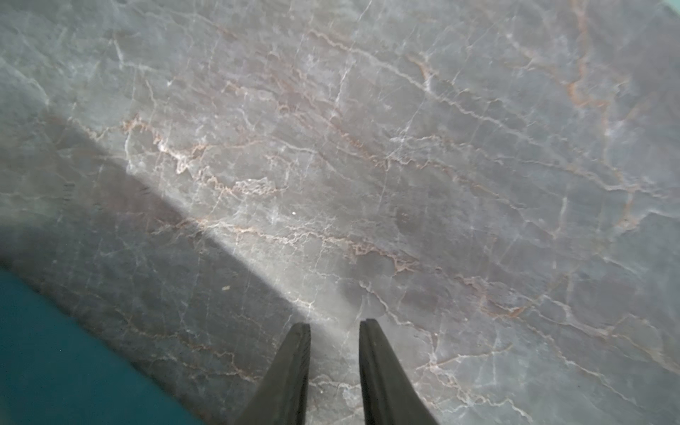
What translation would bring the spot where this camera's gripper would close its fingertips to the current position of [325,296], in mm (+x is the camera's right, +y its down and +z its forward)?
(-6, -6, 31)

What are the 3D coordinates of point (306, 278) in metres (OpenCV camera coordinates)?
(-0.015, 0.035, 0.126)

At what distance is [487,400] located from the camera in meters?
0.130

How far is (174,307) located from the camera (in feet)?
0.397

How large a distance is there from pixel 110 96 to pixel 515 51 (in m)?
0.219

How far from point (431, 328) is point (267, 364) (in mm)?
88

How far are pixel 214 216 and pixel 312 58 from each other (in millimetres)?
94

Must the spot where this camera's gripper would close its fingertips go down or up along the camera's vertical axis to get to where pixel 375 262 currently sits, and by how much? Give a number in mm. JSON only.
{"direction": "up", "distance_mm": 23}

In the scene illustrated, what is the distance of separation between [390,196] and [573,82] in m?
0.121

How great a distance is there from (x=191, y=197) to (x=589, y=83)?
8.94 inches

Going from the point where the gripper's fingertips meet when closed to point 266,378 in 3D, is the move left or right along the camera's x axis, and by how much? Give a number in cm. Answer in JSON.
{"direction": "left", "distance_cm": 2.0}

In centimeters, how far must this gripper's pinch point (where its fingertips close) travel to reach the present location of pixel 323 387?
4.9

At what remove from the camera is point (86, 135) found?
122 mm

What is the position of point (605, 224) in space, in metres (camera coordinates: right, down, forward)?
(0.153, 0.009, 0.134)

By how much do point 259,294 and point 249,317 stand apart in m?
0.012

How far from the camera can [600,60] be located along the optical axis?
0.443 ft

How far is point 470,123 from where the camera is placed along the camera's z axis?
131 millimetres

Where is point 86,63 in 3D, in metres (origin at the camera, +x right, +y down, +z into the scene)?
(-0.128, -0.069, 0.122)

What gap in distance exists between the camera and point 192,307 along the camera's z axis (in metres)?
0.121

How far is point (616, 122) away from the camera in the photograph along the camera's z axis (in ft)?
0.444

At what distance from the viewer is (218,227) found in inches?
4.88

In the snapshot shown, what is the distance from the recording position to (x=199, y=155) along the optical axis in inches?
4.89
